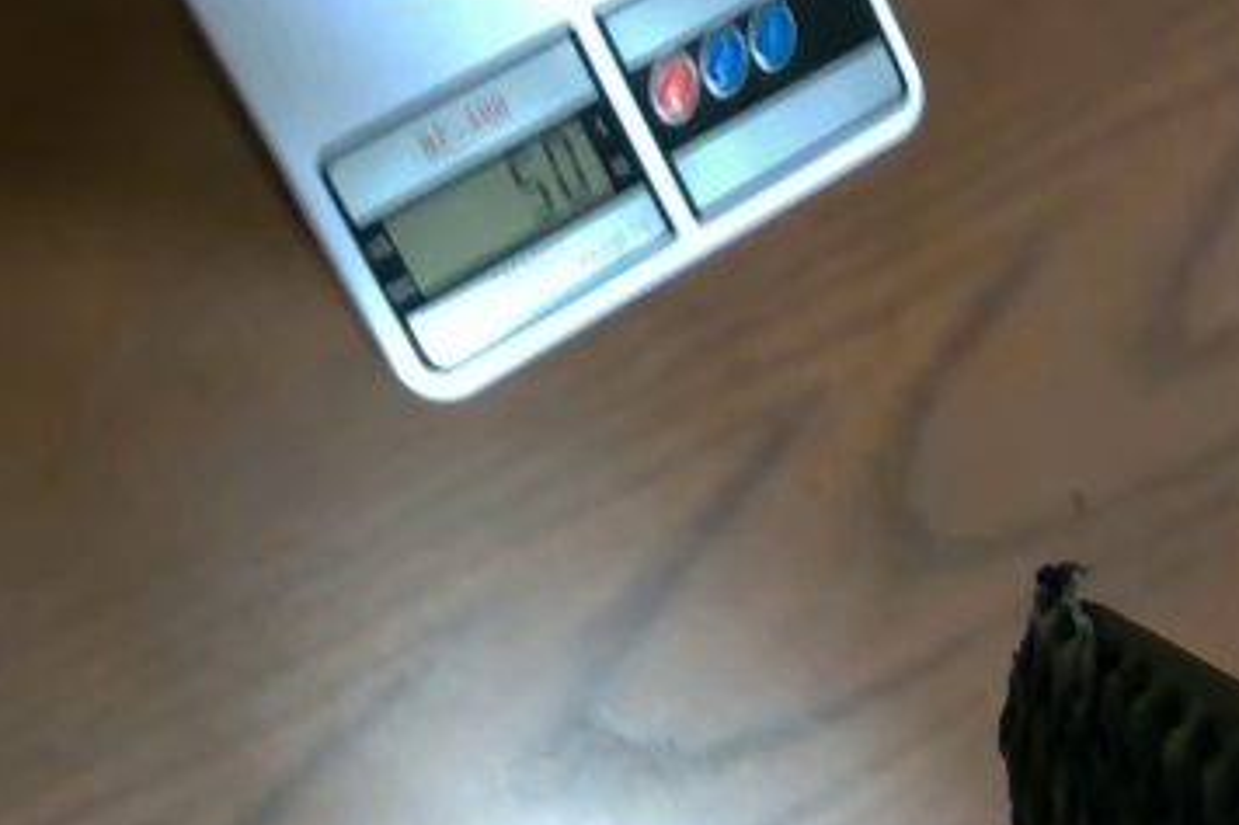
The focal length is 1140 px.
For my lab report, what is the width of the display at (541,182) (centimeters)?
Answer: 2.0 cm.
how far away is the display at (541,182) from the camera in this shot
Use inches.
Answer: 10.1 in.
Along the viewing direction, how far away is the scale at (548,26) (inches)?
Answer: 10.1 in.
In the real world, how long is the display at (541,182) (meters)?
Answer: 0.051 m.
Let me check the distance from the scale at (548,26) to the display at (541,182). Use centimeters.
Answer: 3.6 cm.
